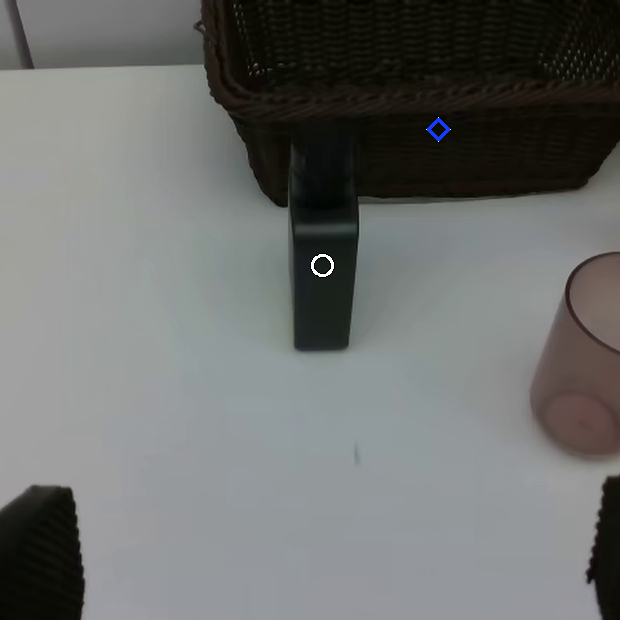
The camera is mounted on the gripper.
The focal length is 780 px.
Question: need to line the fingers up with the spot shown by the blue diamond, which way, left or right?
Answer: right

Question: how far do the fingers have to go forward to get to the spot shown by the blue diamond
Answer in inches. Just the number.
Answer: 15.3

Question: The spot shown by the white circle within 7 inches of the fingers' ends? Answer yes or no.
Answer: no

